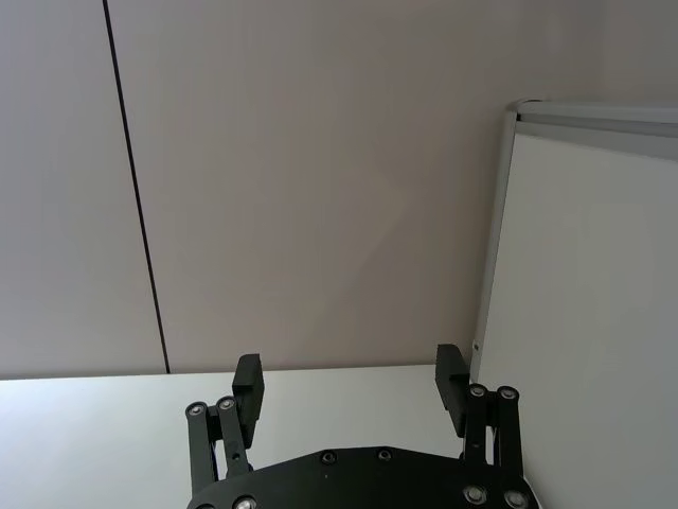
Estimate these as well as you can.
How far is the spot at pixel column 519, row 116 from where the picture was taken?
approximately 44.2 centimeters
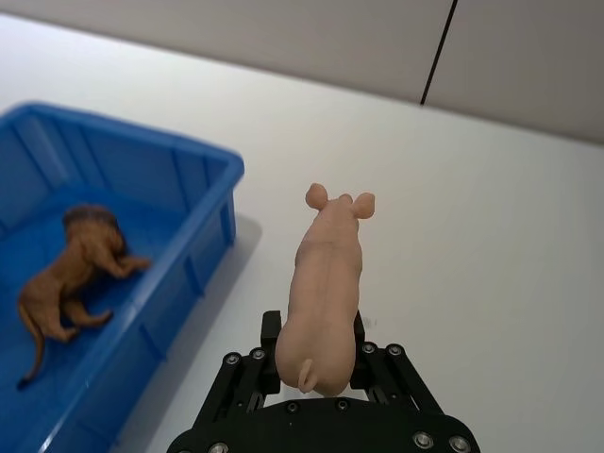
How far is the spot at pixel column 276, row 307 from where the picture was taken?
approximately 25.8 centimeters
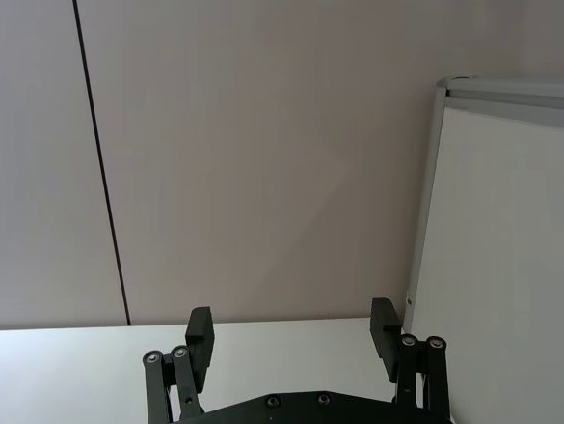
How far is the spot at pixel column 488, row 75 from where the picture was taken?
approximately 47.8 centimeters
